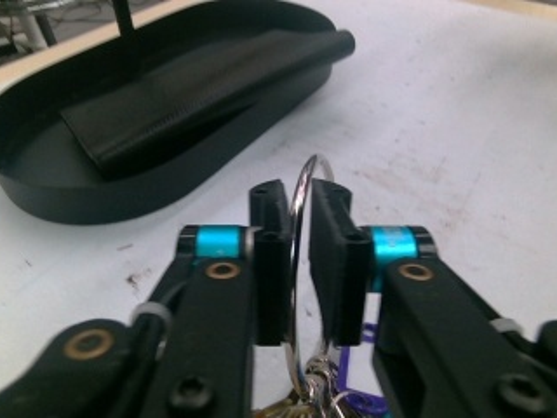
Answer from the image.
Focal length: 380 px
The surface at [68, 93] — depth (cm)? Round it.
It's roughly 29cm from the lens.
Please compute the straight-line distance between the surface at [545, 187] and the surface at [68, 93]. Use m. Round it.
They're about 0.34m apart.
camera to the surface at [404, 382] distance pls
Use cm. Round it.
It's 7cm away.
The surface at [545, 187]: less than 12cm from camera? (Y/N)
N
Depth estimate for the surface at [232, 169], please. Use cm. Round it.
24cm, roughly.
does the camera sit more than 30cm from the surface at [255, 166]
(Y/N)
N
